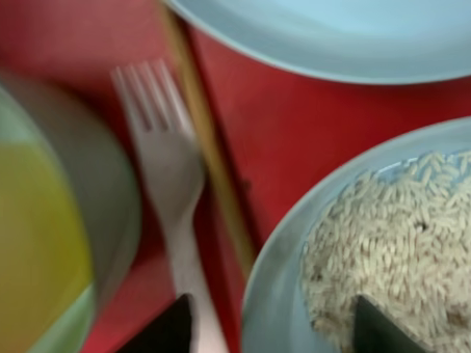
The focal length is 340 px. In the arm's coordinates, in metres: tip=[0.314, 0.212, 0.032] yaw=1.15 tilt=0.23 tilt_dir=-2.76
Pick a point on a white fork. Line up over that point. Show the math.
White fork: pixel (156, 112)
Where the gripper would land: (278, 287)
Offset right in the picture ≈ -0.053 m
Offset up in the picture ≈ 0.052 m
Picture right, in the arm's axes = (cos(yaw), sin(yaw)) = (cos(1.15), sin(1.15)) = (0.408, 0.913)
Picture up, in the arm's axes = (-sin(yaw), cos(yaw)) = (-0.913, 0.408)
Move = offset right × picture right + offset up × picture up = -0.053 × (0.408, 0.913) + 0.052 × (-0.913, 0.408) = (-0.069, -0.027) m
Target = tip + move = (0.314, 0.212) + (-0.069, -0.027) = (0.245, 0.185) m
Distance to move = √((-0.069)² + (-0.027)²) = 0.074 m
Lined up to begin with (within 0.02 m)? 0.074 ≥ 0.02, so no
